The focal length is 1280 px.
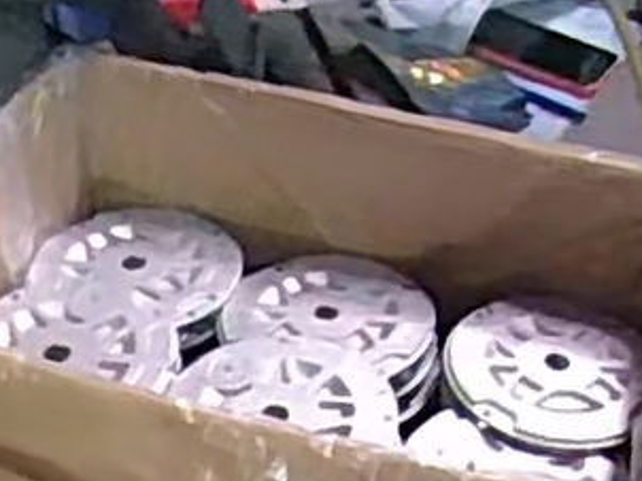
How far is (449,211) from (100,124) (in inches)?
9.81

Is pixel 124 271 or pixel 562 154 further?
pixel 124 271

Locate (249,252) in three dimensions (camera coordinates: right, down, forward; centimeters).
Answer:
(-5.0, 0.8, 90.8)

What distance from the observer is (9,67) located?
981 mm

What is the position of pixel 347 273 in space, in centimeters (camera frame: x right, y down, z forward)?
(1.8, 2.2, 85.2)

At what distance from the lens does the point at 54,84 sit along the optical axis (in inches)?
34.14

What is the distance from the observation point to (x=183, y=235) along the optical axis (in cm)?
89.0

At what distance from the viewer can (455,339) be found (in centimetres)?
79.1

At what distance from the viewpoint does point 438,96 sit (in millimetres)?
1099

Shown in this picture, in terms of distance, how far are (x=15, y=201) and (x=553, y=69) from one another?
1.882 feet

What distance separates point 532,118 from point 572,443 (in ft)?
1.515

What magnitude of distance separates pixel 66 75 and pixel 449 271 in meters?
0.286

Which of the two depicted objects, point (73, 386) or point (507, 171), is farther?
point (507, 171)

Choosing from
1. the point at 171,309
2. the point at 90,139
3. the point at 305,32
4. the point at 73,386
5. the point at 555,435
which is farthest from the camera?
the point at 305,32

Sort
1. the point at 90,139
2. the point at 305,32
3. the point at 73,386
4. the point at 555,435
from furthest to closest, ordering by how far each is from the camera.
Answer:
the point at 305,32 > the point at 90,139 > the point at 555,435 > the point at 73,386

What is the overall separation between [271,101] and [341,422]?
220 mm

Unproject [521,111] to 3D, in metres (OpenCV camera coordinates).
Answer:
(0.180, -0.115, 1.137)

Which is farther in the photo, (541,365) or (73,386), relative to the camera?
(541,365)

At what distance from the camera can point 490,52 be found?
120.0 centimetres

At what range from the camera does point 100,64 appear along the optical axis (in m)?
0.856

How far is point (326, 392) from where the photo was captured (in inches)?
29.81

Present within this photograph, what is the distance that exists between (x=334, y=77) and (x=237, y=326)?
405mm

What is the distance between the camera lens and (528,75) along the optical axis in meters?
1.167
